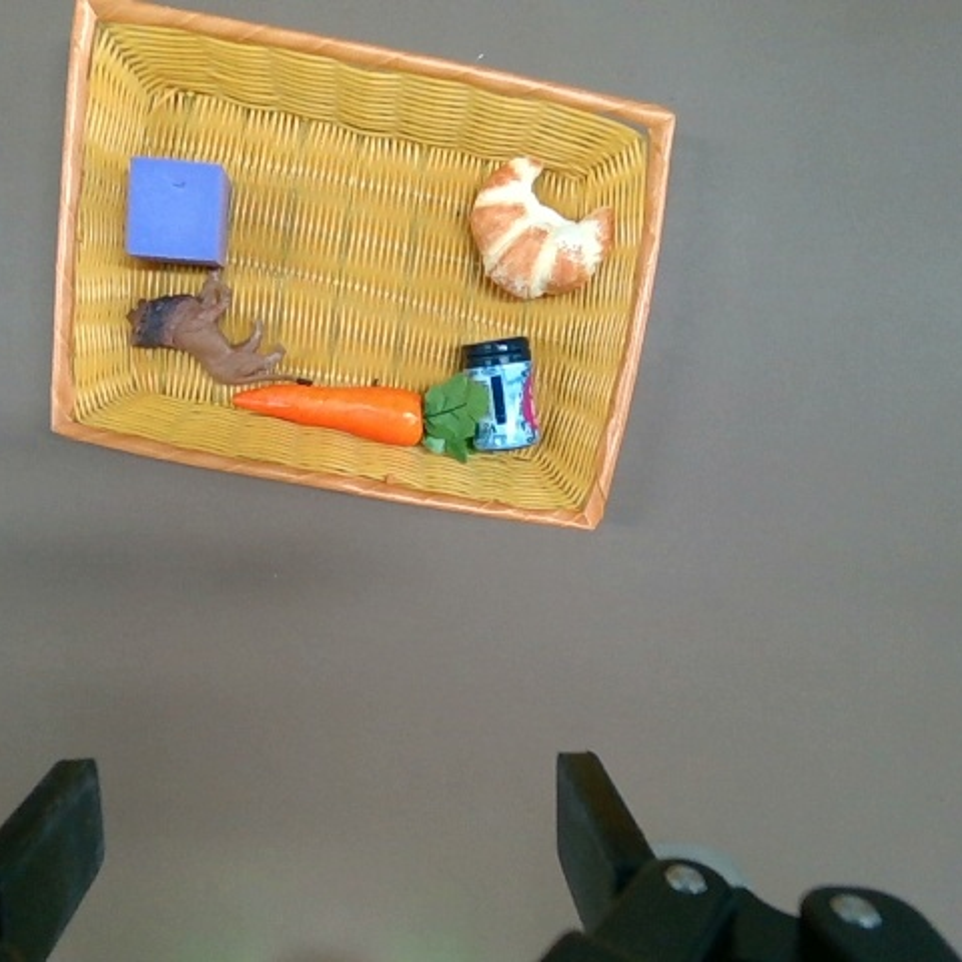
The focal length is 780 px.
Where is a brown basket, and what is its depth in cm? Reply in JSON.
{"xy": [359, 151], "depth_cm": 56.1}
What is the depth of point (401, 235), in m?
0.574
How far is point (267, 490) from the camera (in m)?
0.604
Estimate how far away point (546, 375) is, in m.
0.590
